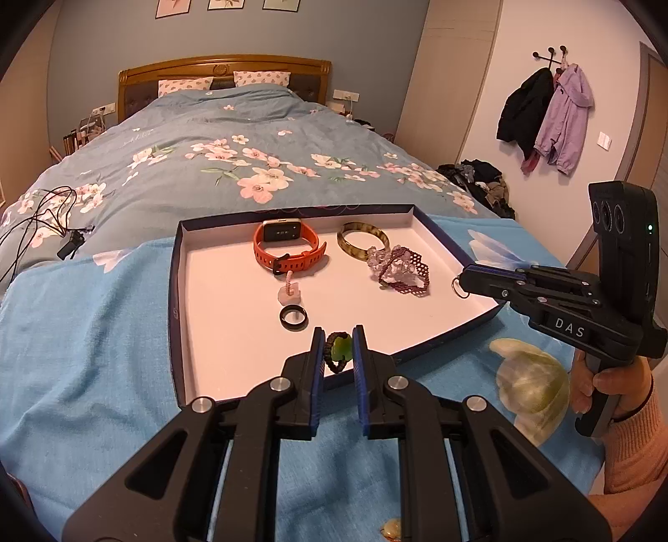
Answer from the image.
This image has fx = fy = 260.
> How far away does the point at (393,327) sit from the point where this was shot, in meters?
0.216 m
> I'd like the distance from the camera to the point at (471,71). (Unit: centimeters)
136.1 cm
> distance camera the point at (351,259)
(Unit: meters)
0.273 m
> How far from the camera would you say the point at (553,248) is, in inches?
45.9 in
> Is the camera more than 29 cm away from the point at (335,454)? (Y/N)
N
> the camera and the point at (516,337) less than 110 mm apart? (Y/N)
N
